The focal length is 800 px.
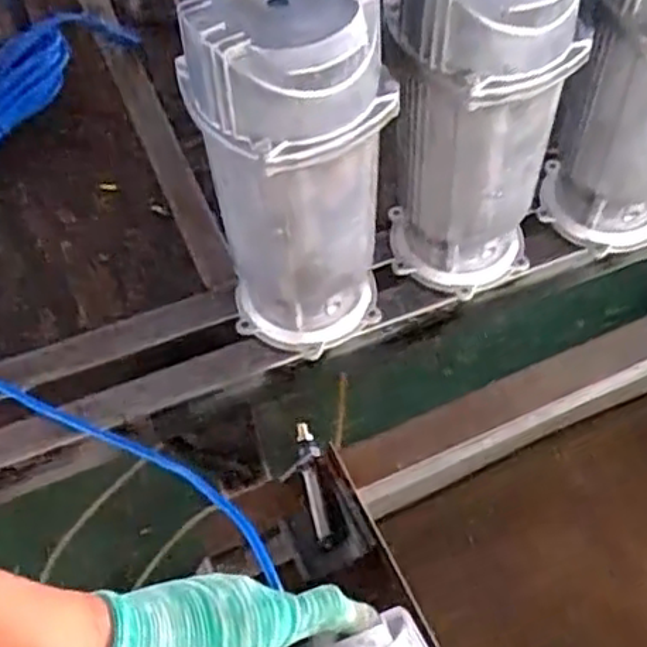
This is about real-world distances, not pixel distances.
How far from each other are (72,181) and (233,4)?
39.7cm

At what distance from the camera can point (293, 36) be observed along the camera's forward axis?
1.615 ft

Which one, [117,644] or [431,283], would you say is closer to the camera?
[117,644]

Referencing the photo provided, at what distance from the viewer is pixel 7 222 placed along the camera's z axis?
2.743ft

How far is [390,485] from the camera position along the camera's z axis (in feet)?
2.21

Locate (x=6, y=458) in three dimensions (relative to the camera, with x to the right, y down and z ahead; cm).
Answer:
(-26.0, 11.3, 67.3)

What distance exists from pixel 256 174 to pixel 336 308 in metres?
0.19

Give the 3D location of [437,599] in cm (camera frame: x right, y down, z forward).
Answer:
(11.6, 28.2, 79.0)

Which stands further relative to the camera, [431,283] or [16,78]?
[16,78]

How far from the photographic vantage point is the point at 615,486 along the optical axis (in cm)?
77.5

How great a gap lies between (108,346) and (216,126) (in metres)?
0.28

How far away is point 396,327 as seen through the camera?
0.75 metres

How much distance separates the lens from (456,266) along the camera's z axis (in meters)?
0.74

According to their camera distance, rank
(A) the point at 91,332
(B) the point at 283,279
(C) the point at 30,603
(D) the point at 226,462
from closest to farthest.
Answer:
(C) the point at 30,603 < (B) the point at 283,279 < (A) the point at 91,332 < (D) the point at 226,462

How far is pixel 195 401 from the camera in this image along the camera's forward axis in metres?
0.71

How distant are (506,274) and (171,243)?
0.33m

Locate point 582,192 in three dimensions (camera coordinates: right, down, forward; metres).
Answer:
(0.245, -0.122, 0.756)

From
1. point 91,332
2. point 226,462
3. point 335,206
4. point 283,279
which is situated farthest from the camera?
point 226,462

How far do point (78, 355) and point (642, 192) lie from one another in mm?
529

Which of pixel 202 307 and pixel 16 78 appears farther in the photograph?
pixel 16 78

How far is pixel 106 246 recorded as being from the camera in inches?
32.77

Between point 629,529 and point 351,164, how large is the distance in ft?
1.54

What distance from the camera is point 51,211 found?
33.37 inches
